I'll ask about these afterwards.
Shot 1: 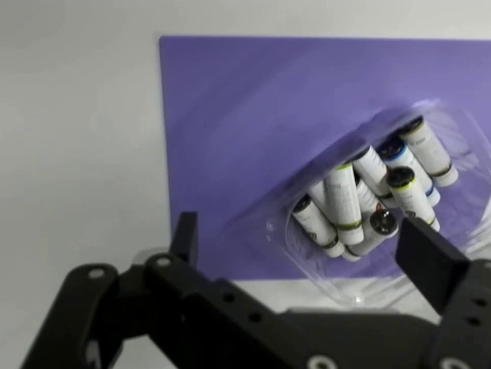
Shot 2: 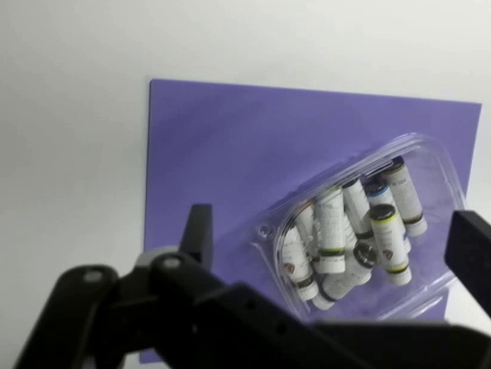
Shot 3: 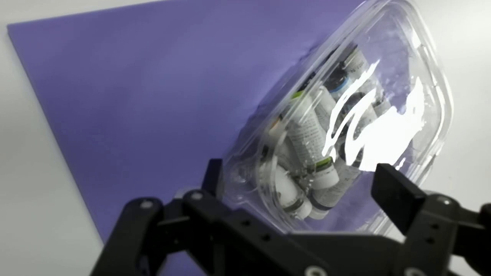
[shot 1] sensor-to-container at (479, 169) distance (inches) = 15
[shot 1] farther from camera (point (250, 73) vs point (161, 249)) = point (161, 249)
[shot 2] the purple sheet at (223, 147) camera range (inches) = 15
